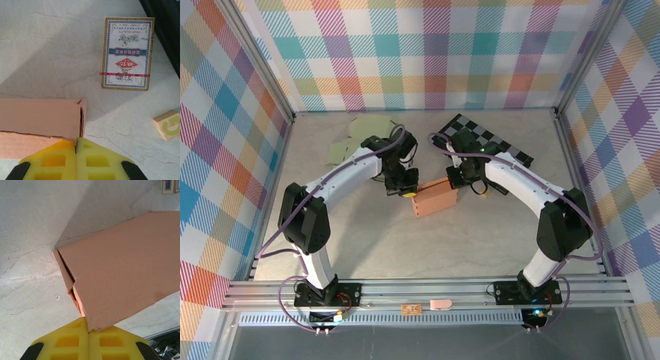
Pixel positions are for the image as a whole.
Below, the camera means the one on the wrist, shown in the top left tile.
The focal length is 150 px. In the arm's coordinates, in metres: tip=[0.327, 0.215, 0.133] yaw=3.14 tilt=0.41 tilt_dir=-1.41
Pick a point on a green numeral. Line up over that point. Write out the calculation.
Green numeral: pixel (170, 125)
Going straight down, the gripper lands at: (80, 110)
Offset right in the picture ≈ 0.115 m
Offset up in the picture ≈ -0.017 m
Picture right, in the arm's axes = (cos(yaw), sin(yaw)) = (cos(3.14), sin(3.14)) = (-1.000, 0.002)
Picture up, in the arm's axes = (-sin(yaw), cos(yaw)) = (-0.002, -1.000)
Move = offset right × picture right + offset up × picture up = 0.115 × (-1.000, 0.002) + (-0.017) × (-0.002, -1.000) = (-0.115, 0.017) m
Goal = tip + move = (0.327, 0.215) + (-0.115, 0.017) = (0.212, 0.232) m
Distance to move = √((-0.115)² + 0.017²) = 0.116 m
Already lined up (within 0.02 m)? 0.116 ≥ 0.02, so no
